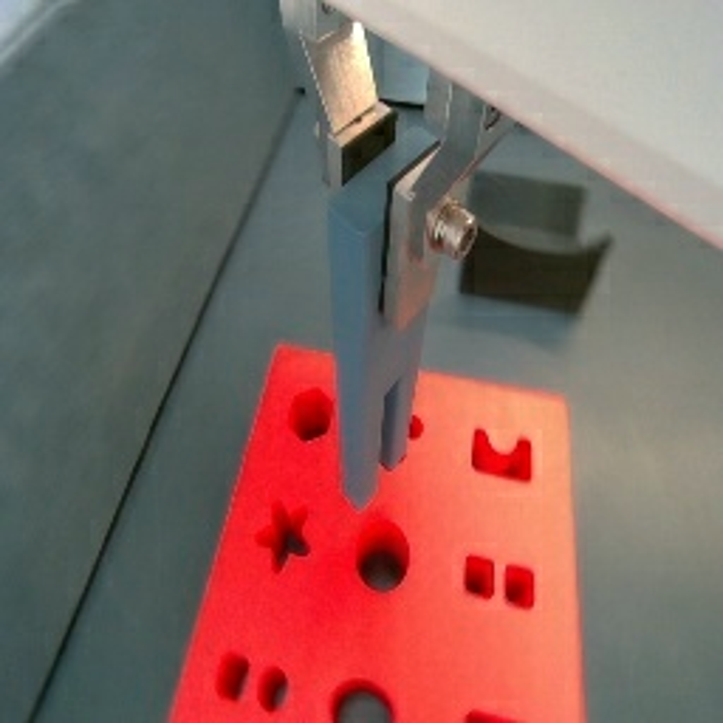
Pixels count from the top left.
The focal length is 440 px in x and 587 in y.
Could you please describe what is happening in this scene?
A metal gripper is holding a blue-grey, two-pronged piece above a red board with variously shaped holes cut into it. The board lies on a dark grey-green surface, and a dark object with a curved edge sits behind it.
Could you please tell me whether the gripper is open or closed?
Closed around a blue-grey piece.
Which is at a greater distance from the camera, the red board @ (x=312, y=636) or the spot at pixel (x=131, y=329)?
the spot at pixel (x=131, y=329)
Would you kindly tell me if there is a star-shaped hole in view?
Yes, there is a star-shaped hole.
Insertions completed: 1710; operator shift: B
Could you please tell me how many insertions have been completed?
1710 insertions have been completed.
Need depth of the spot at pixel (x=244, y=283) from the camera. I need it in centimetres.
46 centimeters
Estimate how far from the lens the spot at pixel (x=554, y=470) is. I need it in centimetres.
31 centimeters
